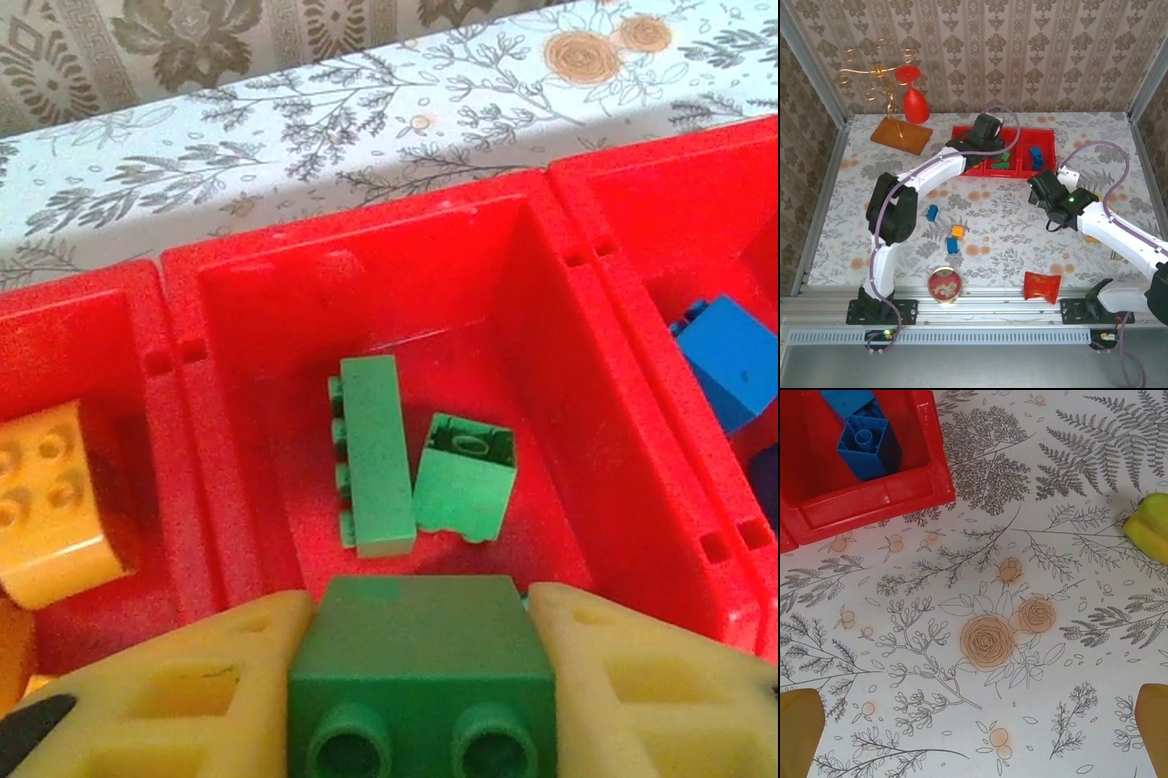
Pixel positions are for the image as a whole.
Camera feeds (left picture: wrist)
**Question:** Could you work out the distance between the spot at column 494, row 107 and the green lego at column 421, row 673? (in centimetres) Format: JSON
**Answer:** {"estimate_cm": 29.8}

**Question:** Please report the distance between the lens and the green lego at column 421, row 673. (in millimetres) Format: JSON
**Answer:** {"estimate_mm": 71}

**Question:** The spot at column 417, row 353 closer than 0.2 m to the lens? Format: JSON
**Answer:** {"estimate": false}

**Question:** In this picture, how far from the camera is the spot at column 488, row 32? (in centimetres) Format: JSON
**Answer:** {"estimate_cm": 33.1}

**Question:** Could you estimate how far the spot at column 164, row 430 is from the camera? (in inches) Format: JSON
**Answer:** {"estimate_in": 6.4}

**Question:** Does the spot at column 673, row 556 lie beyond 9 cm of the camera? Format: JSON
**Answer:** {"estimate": true}

